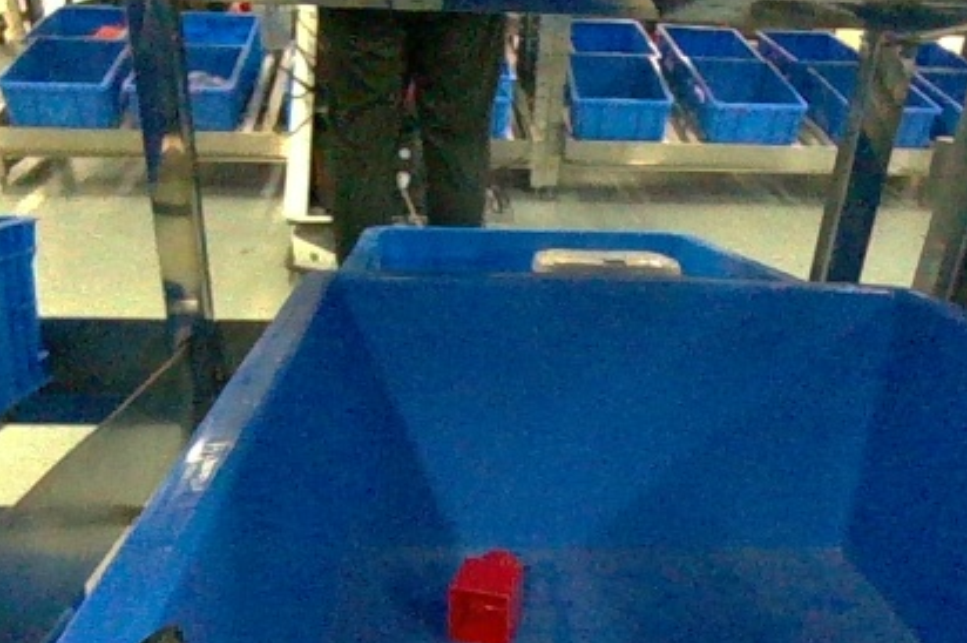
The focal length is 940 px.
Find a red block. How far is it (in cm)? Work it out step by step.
Pixel: (487, 585)
Edges: (449, 599), (519, 599)
Apparent size = 519 - 449 = 70 px
Real size: about 3.6 cm
Distance from the camera = focal length * real size / apparent size = 940 * 3.6 / 70 = 48.3 cm
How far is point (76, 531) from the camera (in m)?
0.612
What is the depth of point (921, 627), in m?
0.500
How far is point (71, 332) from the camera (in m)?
0.952
